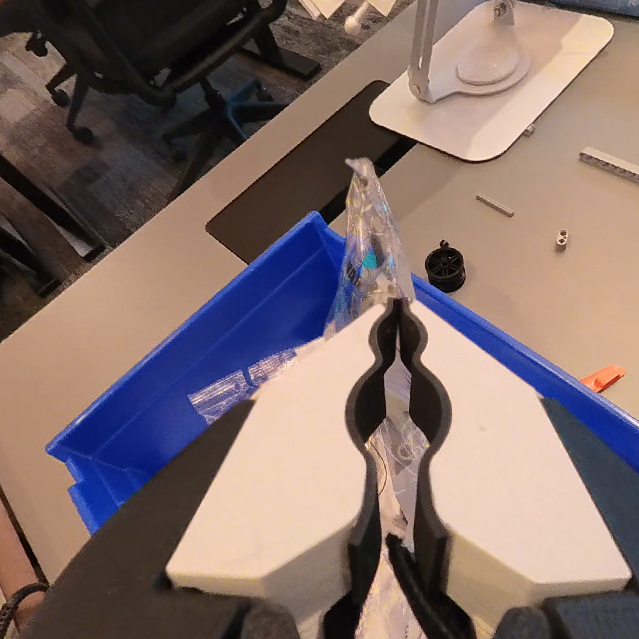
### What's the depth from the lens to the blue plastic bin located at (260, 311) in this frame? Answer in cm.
33.9 centimeters

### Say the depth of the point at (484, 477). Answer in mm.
73 millimeters

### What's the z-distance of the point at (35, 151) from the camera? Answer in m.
2.383 meters

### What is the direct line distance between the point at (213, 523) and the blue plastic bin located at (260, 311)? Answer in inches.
10.6 inches

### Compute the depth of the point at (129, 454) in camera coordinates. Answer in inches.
13.0 inches

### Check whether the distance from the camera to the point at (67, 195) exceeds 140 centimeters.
Yes

